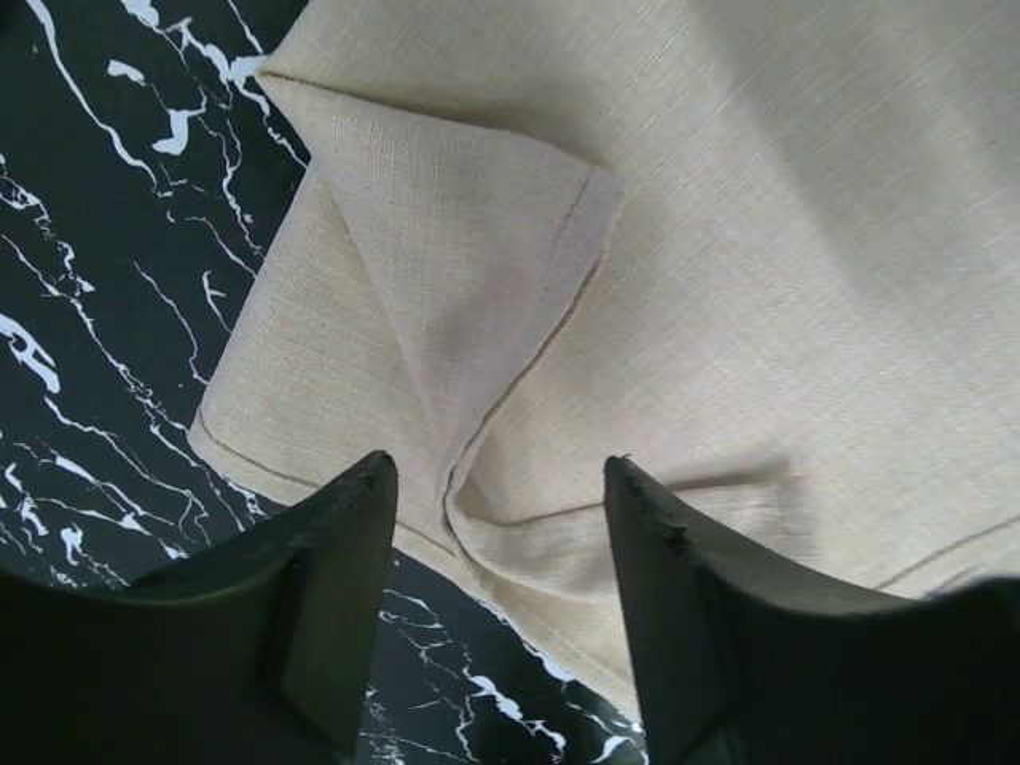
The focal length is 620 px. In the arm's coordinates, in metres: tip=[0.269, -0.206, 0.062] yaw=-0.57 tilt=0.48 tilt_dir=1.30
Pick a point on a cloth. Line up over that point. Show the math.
Cloth: pixel (788, 330)
Where the gripper would land: (531, 386)
Offset right in the picture: about 0.073 m
Offset up in the picture: about 0.024 m
Picture right, in the arm's axes = (cos(yaw), sin(yaw)) = (cos(-0.57), sin(-0.57)) = (0.842, -0.540)
Picture up, in the arm's axes = (-sin(yaw), cos(yaw)) = (0.540, 0.842)
Move = offset right * picture right + offset up * picture up = 0.073 * (0.842, -0.540) + 0.024 * (0.540, 0.842) = (0.074, -0.019) m
New position = tip + move = (0.269, -0.206) + (0.074, -0.019) = (0.343, -0.225) m
Length of the move = sqrt(0.074^2 + (-0.019)^2) = 0.076 m
Already lined up (within 0.02 m)? 0.076 >= 0.02, so no
